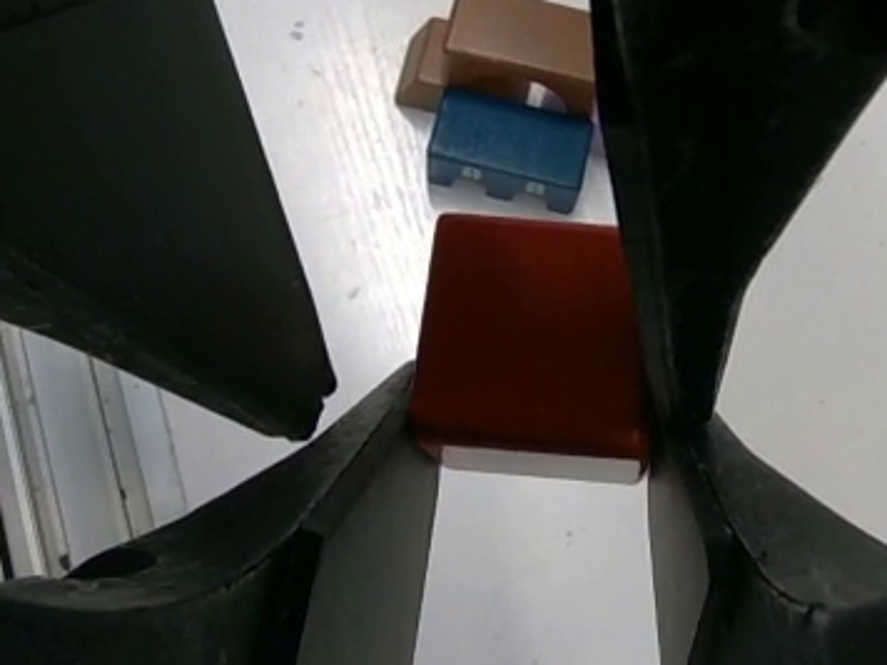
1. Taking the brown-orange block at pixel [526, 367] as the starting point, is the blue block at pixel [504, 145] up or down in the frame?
up
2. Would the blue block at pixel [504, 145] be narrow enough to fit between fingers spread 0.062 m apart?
yes
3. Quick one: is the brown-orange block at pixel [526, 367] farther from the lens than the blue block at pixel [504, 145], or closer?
closer
